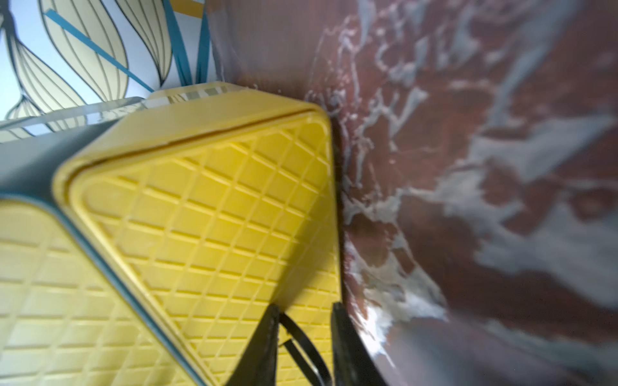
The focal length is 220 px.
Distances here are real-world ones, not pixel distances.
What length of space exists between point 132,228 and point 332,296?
0.09 meters

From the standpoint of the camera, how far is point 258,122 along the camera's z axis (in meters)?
0.06

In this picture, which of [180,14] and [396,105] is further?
[180,14]

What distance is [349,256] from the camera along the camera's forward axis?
0.338 ft

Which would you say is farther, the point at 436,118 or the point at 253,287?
the point at 253,287

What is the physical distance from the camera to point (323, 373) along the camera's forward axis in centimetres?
8.5

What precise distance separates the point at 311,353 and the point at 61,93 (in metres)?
0.42

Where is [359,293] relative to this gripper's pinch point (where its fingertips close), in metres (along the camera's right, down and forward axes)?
(0.027, -0.003, 0.012)

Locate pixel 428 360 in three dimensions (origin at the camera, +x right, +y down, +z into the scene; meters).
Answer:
(0.043, 0.054, 0.074)

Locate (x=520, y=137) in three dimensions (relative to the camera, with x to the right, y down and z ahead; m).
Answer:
(0.034, -0.008, 0.034)

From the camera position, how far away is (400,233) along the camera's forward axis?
0.217ft

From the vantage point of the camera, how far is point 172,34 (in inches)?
10.79

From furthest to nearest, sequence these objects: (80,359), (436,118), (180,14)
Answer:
(180,14) → (80,359) → (436,118)

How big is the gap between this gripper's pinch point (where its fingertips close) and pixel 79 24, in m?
0.35

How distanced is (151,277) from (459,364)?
0.09 m

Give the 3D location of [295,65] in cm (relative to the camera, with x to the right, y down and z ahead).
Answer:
(-0.3, -4.9, 9.2)

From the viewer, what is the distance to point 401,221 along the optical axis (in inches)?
2.52

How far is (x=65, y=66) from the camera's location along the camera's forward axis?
0.26m

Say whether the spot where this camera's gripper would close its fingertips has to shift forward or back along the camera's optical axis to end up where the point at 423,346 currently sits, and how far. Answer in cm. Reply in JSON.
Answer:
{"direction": "back", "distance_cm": 2.2}

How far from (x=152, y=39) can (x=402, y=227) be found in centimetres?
35.2

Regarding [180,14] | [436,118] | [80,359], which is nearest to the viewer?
[436,118]

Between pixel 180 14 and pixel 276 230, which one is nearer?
pixel 276 230

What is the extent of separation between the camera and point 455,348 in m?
0.06

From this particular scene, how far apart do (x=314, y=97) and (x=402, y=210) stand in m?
0.05

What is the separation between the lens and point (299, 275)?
9.1 cm

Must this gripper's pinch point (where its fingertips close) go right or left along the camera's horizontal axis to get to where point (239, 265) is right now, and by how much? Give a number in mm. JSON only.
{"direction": "left", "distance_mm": 23}

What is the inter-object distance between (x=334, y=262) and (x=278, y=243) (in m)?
0.03
